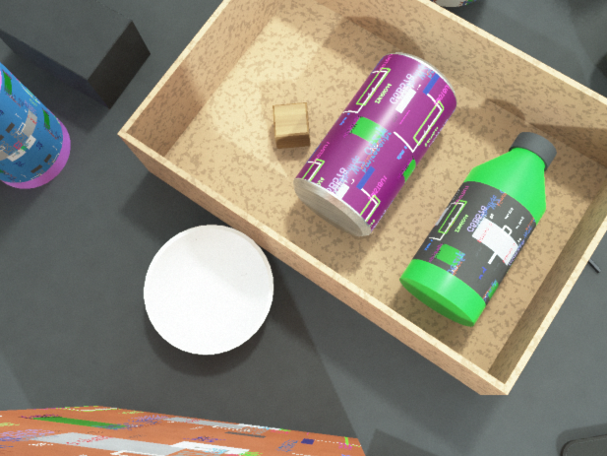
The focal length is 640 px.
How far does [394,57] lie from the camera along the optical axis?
44.9 cm

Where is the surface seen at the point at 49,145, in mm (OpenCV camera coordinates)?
(-191, -62, 479)

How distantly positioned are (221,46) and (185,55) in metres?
0.046

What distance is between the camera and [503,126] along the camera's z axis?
495 millimetres

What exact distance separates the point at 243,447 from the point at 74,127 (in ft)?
1.086

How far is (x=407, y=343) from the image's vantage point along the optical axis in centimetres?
44.8

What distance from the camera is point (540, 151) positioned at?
44.3 cm

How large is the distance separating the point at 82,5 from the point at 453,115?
298 mm

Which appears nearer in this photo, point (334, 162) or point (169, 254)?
point (334, 162)

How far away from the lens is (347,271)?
0.473m

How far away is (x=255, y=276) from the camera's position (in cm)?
46.8

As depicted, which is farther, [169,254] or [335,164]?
[169,254]

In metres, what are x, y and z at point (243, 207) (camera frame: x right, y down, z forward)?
(-0.046, -0.016, 0.490)

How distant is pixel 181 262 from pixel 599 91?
1.150ft

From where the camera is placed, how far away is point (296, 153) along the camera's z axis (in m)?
0.498

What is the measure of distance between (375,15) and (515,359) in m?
0.276

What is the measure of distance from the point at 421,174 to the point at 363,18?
13.5 centimetres

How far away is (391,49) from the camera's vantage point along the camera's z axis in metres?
0.516

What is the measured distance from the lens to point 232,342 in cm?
44.3

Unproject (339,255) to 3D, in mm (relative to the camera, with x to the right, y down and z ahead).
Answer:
(27, 21, 476)
